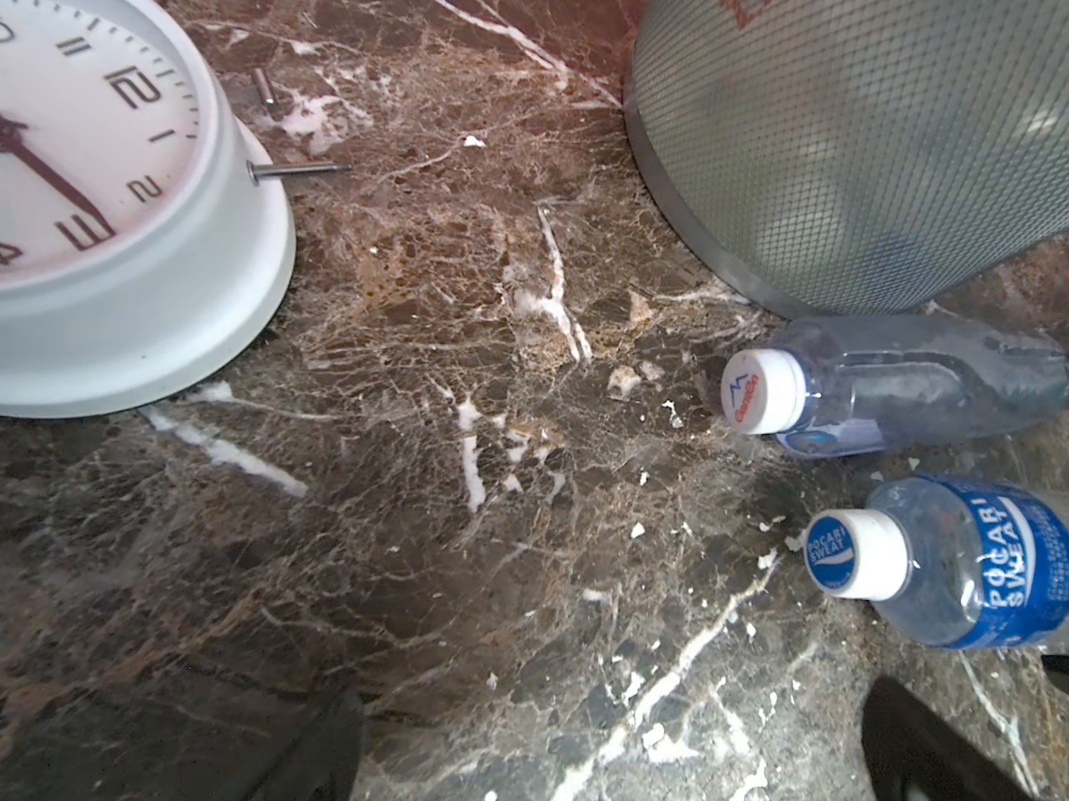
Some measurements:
- Someone sharing the camera's viewpoint is told to glance toward the white round clock. With 12 o'clock straight ahead, should they glance nearer 3 o'clock or 9 o'clock?
A. 3 o'clock
B. 9 o'clock
- B
- If this were one lens of a stereo pair, which would show the smaller disparity between left and right images: the white round clock or the white cap at [762, 384]?
A. the white round clock
B. the white cap
- B
- Does nudging the white round clock toward the left edge of the picture mean closing in on the white cap at [762, 384] sideways?
A. yes
B. no
- B
- Were both items moved onto the same ray from the camera without changing their distances, which would be the occluded one, the white round clock or the white cap at [762, 384]?
A. the white round clock
B. the white cap
- B
